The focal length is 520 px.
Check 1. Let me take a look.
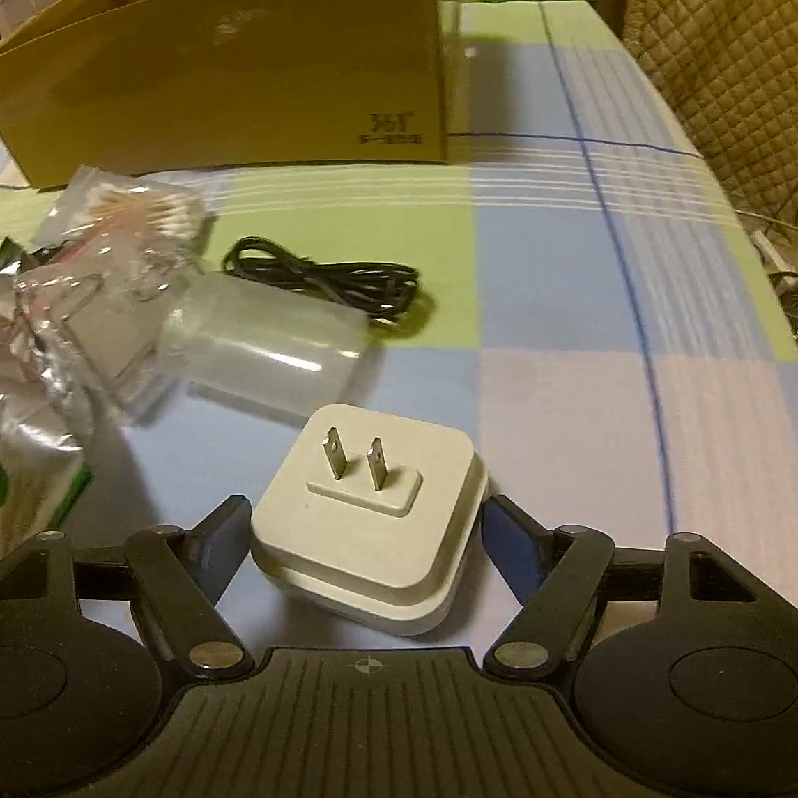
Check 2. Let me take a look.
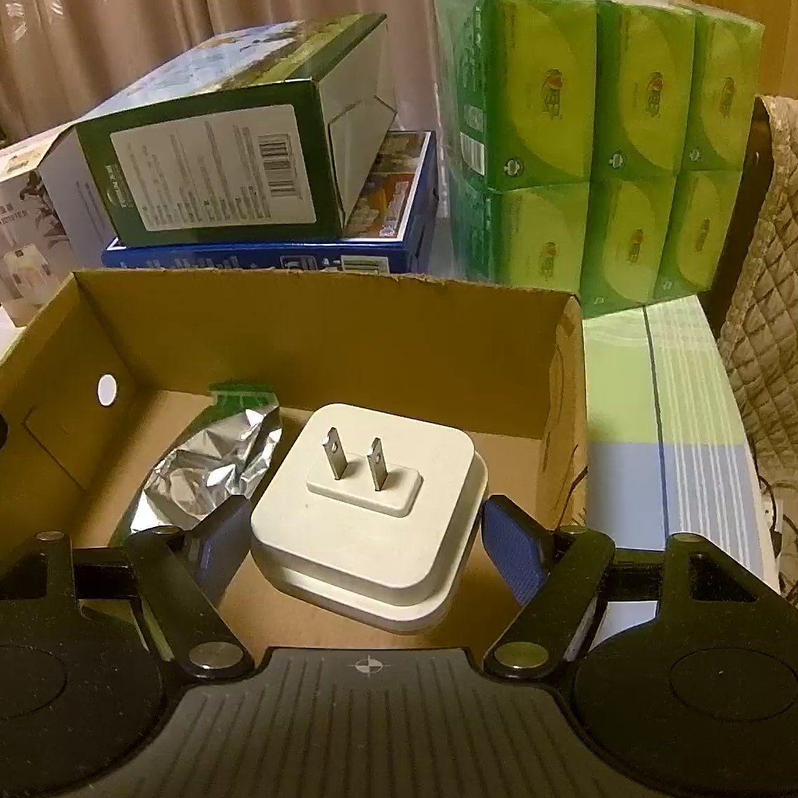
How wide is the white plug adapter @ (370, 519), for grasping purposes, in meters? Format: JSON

{"answer_m": 0.055}

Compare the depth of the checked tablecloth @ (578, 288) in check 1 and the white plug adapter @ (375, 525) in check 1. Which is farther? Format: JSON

{"answer": "checked tablecloth"}

